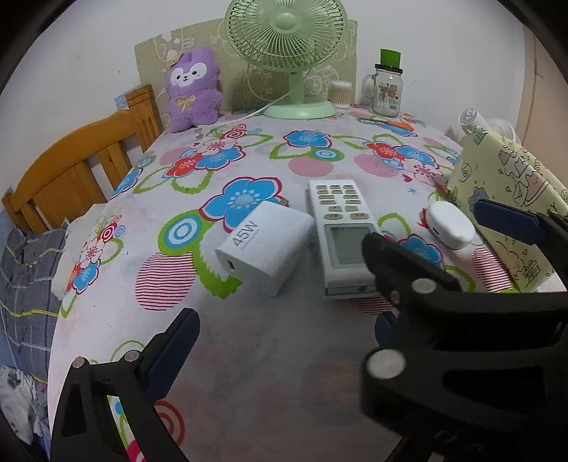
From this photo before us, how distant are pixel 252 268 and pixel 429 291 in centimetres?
9.7

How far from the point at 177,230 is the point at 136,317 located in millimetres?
89

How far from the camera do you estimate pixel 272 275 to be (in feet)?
0.40

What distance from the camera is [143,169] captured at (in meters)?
0.29

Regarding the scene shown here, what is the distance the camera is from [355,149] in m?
0.28

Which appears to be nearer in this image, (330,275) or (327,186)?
(330,275)

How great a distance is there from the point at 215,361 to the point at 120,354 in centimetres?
7.6

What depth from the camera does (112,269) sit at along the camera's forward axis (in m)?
0.16

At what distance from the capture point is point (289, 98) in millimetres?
410

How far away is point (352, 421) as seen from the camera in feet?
0.28

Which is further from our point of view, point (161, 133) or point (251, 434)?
point (161, 133)

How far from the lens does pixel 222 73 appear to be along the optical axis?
407 millimetres

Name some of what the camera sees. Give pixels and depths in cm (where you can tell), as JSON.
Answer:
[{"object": "yellow patterned paper bag", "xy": [514, 198]}, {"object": "white oval case", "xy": [449, 223], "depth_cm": 15.3}, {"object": "white remote", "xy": [342, 234], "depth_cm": 13.7}, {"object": "wooden headboard", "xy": [71, 177]}]

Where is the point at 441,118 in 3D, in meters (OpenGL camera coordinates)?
(0.596, 0.497, -0.567)

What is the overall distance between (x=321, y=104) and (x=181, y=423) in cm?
55.0

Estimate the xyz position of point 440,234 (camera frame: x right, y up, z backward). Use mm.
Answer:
(135, 13, -158)

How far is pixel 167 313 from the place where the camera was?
0.13 meters

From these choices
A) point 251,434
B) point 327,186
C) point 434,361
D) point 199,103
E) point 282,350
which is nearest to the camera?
point 434,361
